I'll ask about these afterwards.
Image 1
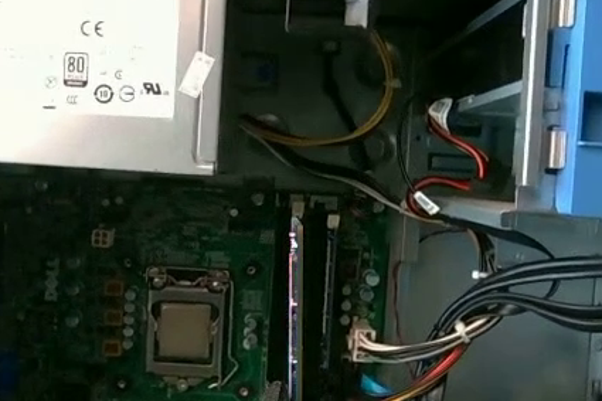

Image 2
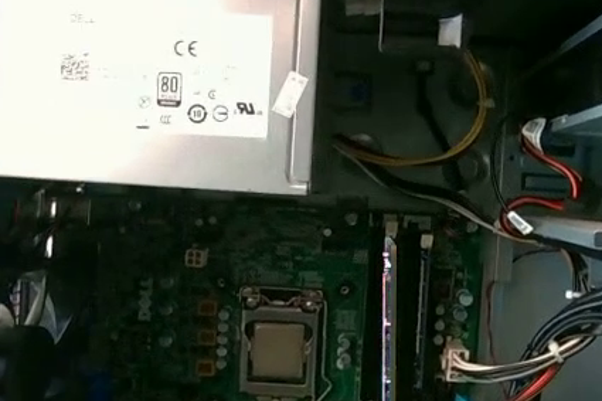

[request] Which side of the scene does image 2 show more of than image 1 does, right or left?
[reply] left
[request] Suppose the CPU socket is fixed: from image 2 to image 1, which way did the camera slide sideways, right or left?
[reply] right
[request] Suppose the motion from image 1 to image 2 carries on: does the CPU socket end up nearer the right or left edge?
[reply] right
